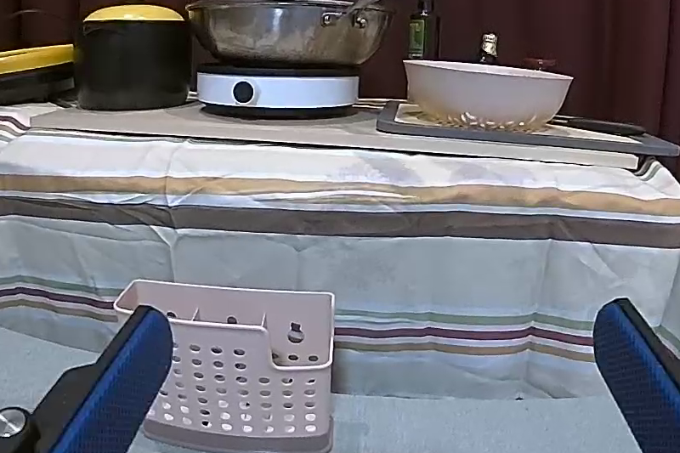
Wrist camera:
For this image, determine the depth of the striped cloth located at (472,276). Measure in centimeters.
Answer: About 58.8 centimeters.
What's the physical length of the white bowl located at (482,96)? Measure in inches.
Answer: About 8.2 inches.
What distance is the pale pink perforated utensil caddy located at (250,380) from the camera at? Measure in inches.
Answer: About 15.8 inches.
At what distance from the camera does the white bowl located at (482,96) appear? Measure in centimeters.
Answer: About 63.2 centimeters.
